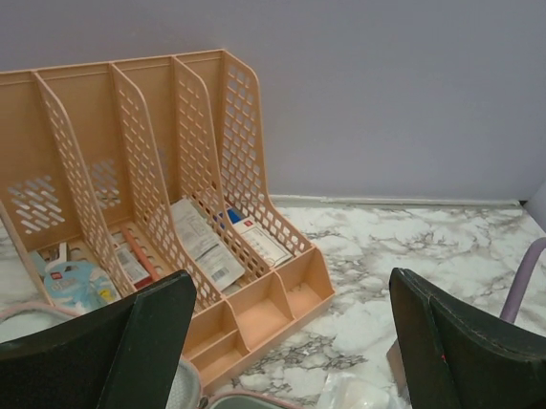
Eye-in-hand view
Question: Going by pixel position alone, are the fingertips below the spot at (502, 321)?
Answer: No.

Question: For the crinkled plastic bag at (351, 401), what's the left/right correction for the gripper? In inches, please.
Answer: Roughly 2.4 inches right.

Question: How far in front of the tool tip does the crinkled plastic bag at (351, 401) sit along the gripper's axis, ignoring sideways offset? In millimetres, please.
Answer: Something like 55 millimetres.

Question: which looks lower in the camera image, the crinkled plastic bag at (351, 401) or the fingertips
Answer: The crinkled plastic bag at (351, 401) is lower in the camera image.

